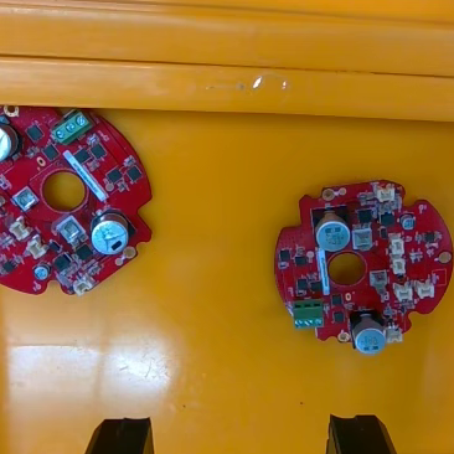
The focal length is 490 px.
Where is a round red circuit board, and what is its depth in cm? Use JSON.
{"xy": [401, 259], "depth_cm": 24.4}
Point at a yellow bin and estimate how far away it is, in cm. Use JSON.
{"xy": [249, 20], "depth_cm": 15.6}
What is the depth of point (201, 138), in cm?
23.1
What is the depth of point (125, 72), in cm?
15.7
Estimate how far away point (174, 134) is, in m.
0.23
